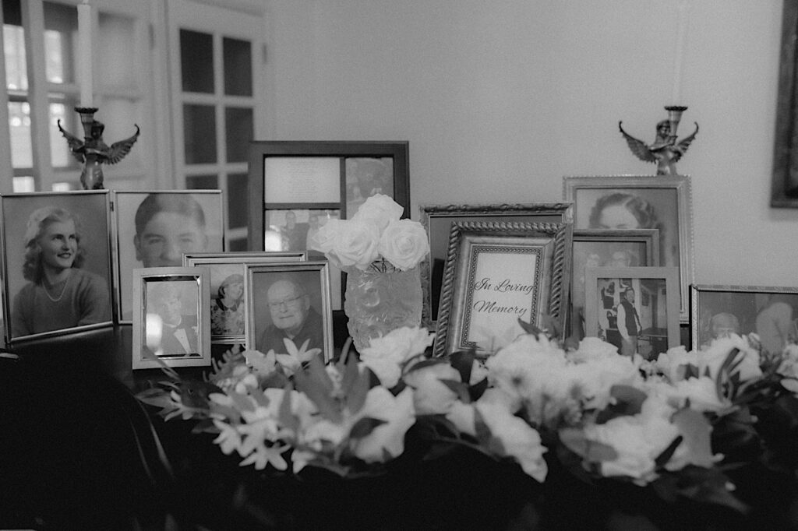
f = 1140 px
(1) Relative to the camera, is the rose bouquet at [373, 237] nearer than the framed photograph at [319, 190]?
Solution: Yes
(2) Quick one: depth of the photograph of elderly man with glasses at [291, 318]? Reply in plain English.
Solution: Somewhere near 1.7 m.
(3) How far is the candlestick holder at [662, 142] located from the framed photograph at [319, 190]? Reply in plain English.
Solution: It comes to 0.6 m.
